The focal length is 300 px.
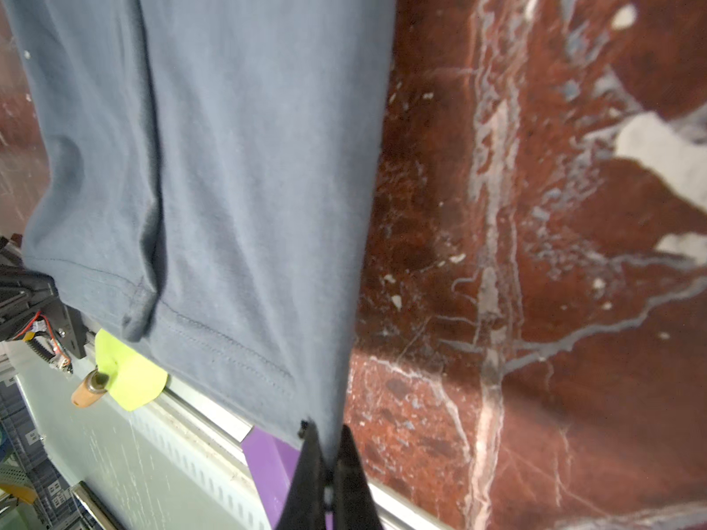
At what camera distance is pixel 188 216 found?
119mm

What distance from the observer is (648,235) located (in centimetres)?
8.2

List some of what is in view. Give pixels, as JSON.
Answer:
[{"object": "hem", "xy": [228, 339]}]

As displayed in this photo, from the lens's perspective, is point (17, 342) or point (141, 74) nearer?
point (141, 74)

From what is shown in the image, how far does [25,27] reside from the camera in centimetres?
14.2

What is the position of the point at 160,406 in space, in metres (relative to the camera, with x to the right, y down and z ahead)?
(-0.164, 0.112, 0.237)

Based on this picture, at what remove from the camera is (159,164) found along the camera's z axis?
12.4 centimetres

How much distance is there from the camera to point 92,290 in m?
0.167

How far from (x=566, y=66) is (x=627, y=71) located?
12 millimetres

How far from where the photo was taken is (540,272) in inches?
3.71

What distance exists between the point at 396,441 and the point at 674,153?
0.422ft

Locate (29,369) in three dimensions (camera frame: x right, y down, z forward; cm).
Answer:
(-54.7, 16.6, 45.0)

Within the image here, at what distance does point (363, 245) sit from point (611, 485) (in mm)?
107

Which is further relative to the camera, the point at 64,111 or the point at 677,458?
the point at 64,111

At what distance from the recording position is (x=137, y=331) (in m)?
0.155

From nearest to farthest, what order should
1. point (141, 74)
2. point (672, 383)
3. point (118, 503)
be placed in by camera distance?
point (672, 383) → point (141, 74) → point (118, 503)

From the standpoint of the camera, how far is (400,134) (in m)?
0.099

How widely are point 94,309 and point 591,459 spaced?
0.246m
